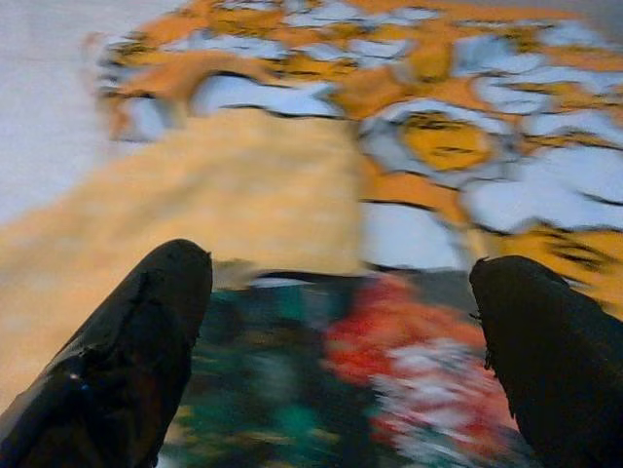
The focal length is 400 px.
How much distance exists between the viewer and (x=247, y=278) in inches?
9.46

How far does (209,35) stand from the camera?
715mm

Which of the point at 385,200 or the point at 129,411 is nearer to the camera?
the point at 129,411

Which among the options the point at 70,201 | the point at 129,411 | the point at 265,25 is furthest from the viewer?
the point at 265,25

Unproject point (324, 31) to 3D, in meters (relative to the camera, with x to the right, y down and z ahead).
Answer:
(0.026, -0.377, 0.750)

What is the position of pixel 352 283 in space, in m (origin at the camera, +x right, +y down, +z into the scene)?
(0.027, 0.034, 0.254)

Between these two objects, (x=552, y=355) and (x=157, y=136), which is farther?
(x=157, y=136)

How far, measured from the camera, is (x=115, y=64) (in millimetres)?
464

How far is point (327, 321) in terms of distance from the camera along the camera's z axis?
230 mm

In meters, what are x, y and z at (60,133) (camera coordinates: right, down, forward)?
(-0.285, -0.110, 0.449)

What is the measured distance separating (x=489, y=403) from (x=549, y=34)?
2.821ft

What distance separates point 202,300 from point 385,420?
13.9 centimetres

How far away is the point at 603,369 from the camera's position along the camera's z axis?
0.06 meters

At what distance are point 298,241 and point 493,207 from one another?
0.19 m

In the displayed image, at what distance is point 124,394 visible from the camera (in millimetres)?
61

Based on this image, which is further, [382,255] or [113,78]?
[113,78]

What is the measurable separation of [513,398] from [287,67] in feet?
1.94

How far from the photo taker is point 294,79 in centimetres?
57.0

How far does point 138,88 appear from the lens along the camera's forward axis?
1.219ft

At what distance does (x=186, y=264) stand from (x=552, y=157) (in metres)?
0.44

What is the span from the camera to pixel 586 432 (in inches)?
2.45

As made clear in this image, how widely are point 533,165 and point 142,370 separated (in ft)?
1.43

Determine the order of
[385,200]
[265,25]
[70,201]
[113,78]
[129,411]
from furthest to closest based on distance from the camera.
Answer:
1. [265,25]
2. [113,78]
3. [385,200]
4. [70,201]
5. [129,411]
